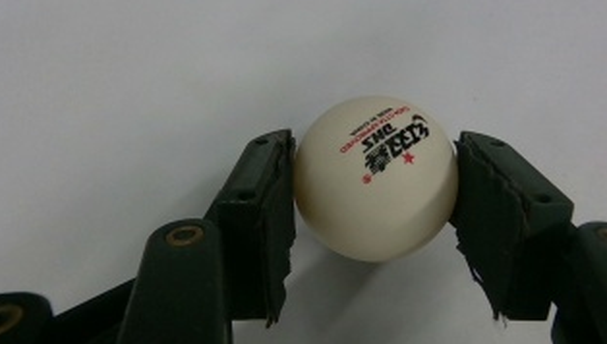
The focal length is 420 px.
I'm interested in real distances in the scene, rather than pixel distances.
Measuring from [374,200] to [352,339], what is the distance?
6.3 centimetres

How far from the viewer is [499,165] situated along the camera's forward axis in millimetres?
75

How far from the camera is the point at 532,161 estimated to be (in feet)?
0.44

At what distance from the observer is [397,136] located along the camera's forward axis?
7.9 cm

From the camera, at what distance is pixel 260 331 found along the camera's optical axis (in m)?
0.12

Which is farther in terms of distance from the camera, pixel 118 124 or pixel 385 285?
pixel 118 124

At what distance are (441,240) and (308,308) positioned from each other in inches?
1.80

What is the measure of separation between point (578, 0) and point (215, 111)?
0.14 metres

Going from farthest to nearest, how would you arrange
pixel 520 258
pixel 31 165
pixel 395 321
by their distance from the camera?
pixel 31 165 > pixel 395 321 > pixel 520 258

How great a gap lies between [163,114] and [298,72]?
49mm

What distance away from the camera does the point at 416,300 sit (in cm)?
12.5

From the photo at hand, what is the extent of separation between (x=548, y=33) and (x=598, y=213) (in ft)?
0.23

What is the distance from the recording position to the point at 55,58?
156mm

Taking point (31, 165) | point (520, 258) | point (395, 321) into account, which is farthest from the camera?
point (31, 165)

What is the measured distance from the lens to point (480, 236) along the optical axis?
7.8cm

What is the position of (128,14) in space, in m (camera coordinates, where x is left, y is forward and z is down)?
(0.066, 0.160, -0.060)

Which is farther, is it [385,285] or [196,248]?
[385,285]

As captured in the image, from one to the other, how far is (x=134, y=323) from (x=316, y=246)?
8.2cm

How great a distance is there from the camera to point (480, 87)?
14.3 cm

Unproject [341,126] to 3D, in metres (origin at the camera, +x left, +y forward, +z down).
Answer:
(-0.008, 0.082, -0.009)

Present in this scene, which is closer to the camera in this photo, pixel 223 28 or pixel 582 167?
pixel 582 167

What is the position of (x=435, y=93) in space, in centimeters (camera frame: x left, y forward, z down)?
(-4.7, 14.4, -2.8)

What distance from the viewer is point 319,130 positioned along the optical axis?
86mm
